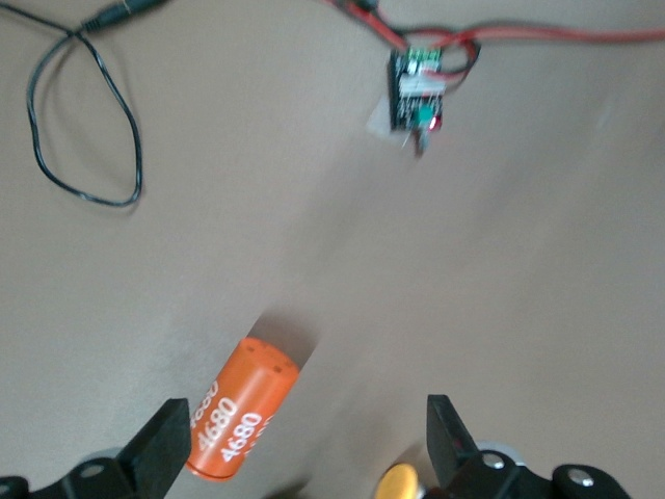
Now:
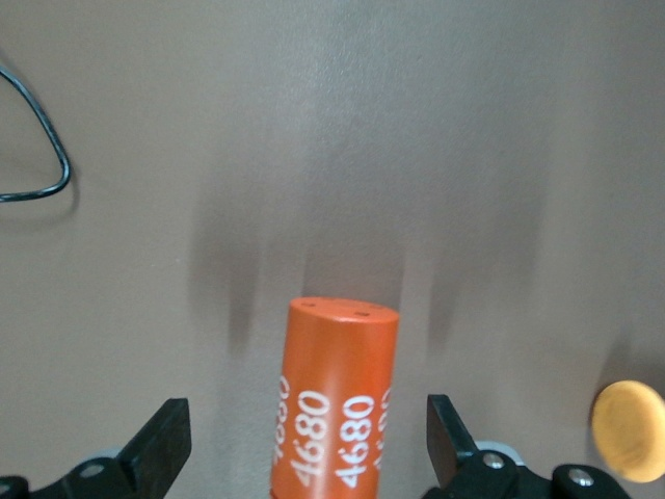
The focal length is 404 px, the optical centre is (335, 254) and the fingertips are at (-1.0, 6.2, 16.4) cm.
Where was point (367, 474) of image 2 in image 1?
[238, 457]
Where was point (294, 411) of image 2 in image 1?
[214, 405]
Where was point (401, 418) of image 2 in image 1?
[272, 432]
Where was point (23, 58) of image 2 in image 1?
[141, 100]
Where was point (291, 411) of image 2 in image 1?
[212, 404]
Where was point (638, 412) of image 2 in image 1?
[401, 485]
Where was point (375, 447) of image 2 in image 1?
[249, 444]
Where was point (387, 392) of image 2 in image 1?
[271, 416]
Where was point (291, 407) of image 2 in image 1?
[213, 402]
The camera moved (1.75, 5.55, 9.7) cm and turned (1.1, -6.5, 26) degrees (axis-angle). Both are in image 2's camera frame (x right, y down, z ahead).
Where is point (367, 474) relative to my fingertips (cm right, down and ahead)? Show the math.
In image 1: (238, 457)
Lens distortion: small
Corrected for the turn = (238, 457) rotated by (-1.1, 6.5, -26) degrees = (383, 477)
Parallax in x = 383 - 367 = 16 px
Pixels from centre = 383 - 335 = 48 px
Depth = (focal length * move right - pixels from centre * move ahead) / parallax = (404 * 1.75 - 48 * 9.7) / 16 = (707 - 465.6) / 16 = 241.4 / 16 = 15.1 cm
Right of the camera = (x - centre x) * depth / focal length = (367 - 335) * 15.1 / 404 = 1.2 cm
Down from the camera = (y - centre y) * depth / focal length = (474 - 254) * 15.1 / 404 = 8.2 cm
Offset = (right, down, depth) - fingertips = (1.2, 8.2, 15.1) - (-1.0, 6.2, 16.4) = (2.2, 2.0, -1.3) cm
Would closing now pinch that exact spot? no
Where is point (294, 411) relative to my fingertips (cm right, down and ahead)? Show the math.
In image 1: (214, 405)
Lens distortion: small
Corrected for the turn = (214, 405) rotated by (-1.1, 6.5, -26) degrees = (339, 438)
Parallax in x = 339 - 294 = 45 px
Pixels from centre = 339 - 335 = 4 px
Depth = (focal length * move right - pixels from centre * move ahead) / parallax = (404 * 1.75 - 4 * 9.7) / 45 = (707 - 38.8) / 45 = 668.2 / 45 = 14.8 cm
Right of the camera = (x - centre x) * depth / focal length = (294 - 335) * 14.8 / 404 = -1.5 cm
Down from the camera = (y - centre y) * depth / focal length = (411 - 254) * 14.8 / 404 = 5.8 cm
Offset = (right, down, depth) - fingertips = (-1.5, 5.8, 14.8) - (-1.0, 6.2, 16.4) = (-0.5, -0.4, -1.6) cm
Would closing now pinch that exact spot? yes
